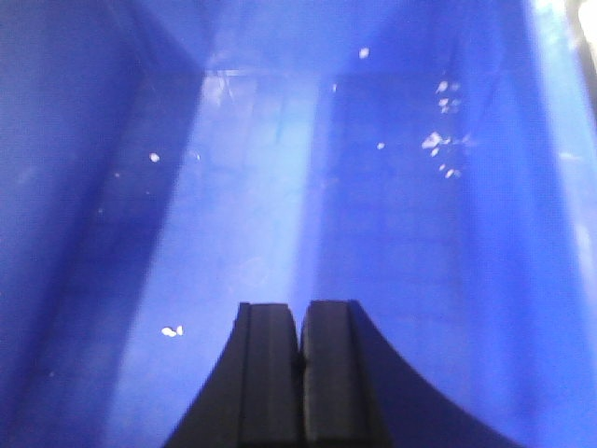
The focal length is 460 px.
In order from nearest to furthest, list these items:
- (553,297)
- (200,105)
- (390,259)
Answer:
(553,297) → (390,259) → (200,105)

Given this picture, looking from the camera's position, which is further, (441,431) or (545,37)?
(545,37)

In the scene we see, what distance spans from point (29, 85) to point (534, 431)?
0.37 m

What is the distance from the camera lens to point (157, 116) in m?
0.45

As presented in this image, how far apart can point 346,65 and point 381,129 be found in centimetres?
8.0

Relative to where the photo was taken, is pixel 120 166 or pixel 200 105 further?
pixel 200 105

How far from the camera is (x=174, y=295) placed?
355 millimetres

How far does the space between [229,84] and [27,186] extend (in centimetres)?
21.5

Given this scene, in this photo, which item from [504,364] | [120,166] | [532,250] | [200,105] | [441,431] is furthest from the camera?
[200,105]

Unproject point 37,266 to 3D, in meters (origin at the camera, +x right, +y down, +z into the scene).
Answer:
(-0.191, 0.043, 0.342)

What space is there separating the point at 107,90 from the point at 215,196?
14.0cm

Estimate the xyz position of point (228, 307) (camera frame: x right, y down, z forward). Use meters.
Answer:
(-0.052, 0.074, 0.346)

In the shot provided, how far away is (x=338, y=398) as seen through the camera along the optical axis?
8.0cm

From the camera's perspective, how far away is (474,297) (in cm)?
32.9

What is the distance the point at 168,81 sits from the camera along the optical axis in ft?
1.57

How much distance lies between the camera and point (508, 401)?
0.25 meters

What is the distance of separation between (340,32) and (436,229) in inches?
7.90

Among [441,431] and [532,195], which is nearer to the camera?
[441,431]

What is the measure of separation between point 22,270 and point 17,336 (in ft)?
0.15

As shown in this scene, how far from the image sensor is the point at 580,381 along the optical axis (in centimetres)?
17.1

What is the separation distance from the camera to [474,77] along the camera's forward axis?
0.36 m

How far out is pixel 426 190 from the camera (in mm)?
383

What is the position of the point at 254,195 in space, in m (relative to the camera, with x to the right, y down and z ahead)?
(-0.038, -0.011, 0.397)
